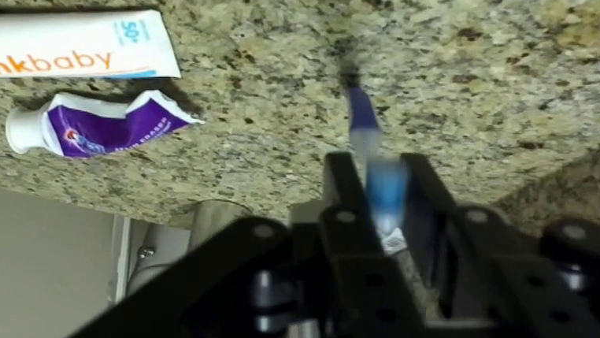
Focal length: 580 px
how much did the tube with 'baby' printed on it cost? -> Can't tell its price from the photo.
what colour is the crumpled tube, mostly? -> purple
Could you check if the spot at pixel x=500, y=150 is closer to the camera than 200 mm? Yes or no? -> No
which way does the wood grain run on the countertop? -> not wood, it's speckled stone
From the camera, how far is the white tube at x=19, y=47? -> Maybe 285 mm.
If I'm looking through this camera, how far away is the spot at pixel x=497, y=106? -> The camera is 333 mm from the spot at pixel x=497, y=106.
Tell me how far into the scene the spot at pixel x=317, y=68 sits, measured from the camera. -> Looks like 314 mm.
